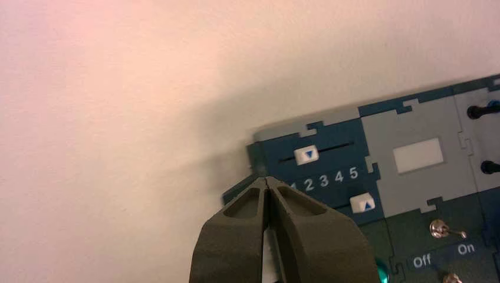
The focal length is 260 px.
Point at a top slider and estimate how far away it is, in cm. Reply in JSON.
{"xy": [307, 154], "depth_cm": 22.9}
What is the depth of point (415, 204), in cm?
24.5
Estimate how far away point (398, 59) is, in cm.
33.8
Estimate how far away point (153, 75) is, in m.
0.316
